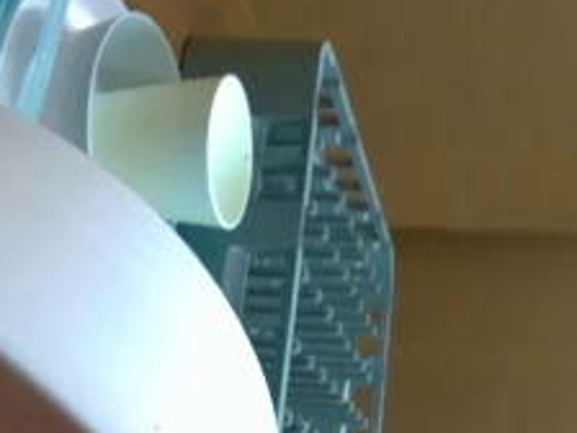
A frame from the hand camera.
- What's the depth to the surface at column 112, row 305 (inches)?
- Looks like 2.8 inches.
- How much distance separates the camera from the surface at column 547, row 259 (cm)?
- That's 122.2 centimeters.
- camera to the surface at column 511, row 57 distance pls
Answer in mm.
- About 816 millimeters.
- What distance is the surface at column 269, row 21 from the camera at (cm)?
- 81.4 centimeters, roughly.
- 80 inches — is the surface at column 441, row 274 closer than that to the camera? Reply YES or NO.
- YES
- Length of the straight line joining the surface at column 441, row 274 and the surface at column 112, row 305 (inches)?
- The distance is about 47.2 inches.
